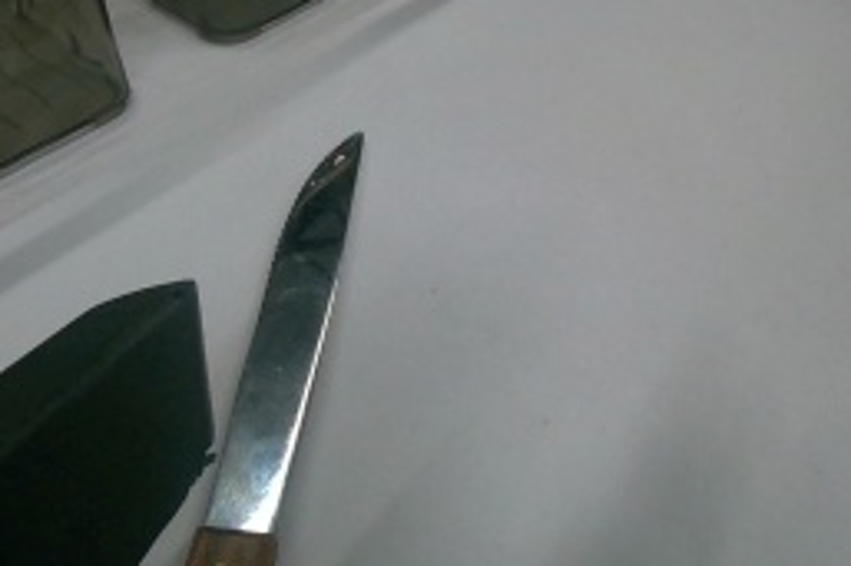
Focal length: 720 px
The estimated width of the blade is 1.4 cm.
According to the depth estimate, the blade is 15.2 cm from the camera.
